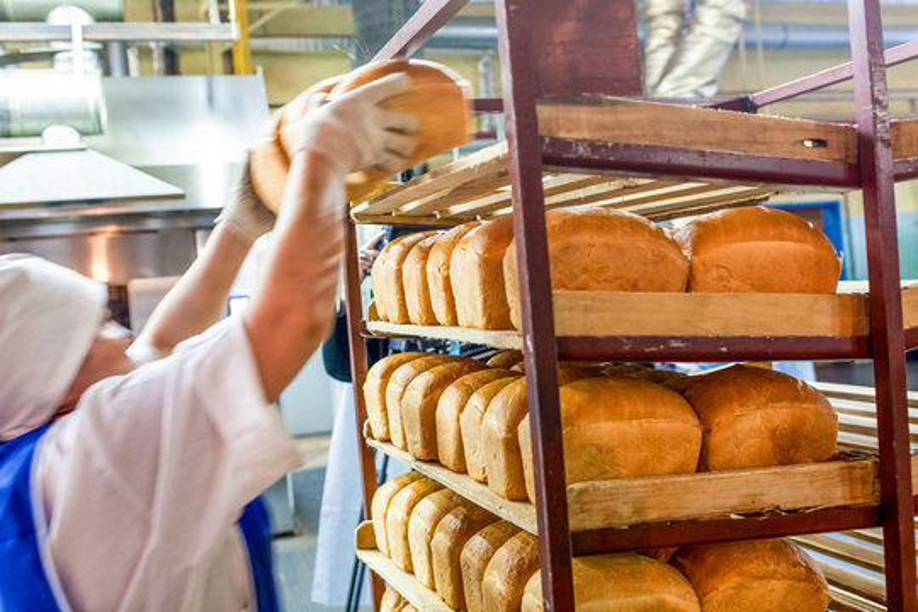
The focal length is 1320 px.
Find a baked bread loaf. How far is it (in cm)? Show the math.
Location: (621, 432)
Endpoints: (519, 437), (701, 427)
Size in pixels = √((701 - 519)² + (437 - 427)²) = 182 px
Actual size ≈ 23.7 cm
Distance from the camera = focal length · actual size / size in pixels = 1320 · 23.7 / 182 = 171.9 cm
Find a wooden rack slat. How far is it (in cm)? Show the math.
Location: (694, 128)
Endpoints: (538, 111), (854, 145)
Size in pixels = √((854 - 538)² + (145 - 111)²) = 318 px
Actual size ≈ 39.4 cm
Distance from the camera = focal length · actual size / size in pixels = 1320 · 39.4 / 318 = 163.5 cm
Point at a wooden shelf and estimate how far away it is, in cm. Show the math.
Location: (679, 495)
Endpoints: (373, 444), (878, 490)
Size in pixels = √((878 - 373)² + (490 - 444)²) = 507 px
Actual size ≈ 64.1 cm
Distance from the camera = focal length · actual size / size in pixels = 1320 · 64.1 / 507 = 166.9 cm
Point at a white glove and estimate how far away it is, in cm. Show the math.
Location: (361, 128)
Endpoints: (300, 136), (417, 119)
Size in pixels = √((417 - 300)² + (136 - 119)²) = 118 px
Actual size ≈ 14.3 cm
Distance from the camera = focal length · actual size / size in pixels = 1320 · 14.3 / 118 = 160.0 cm
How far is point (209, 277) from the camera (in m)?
1.921
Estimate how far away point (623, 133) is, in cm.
160.2
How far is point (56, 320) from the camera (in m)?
1.511
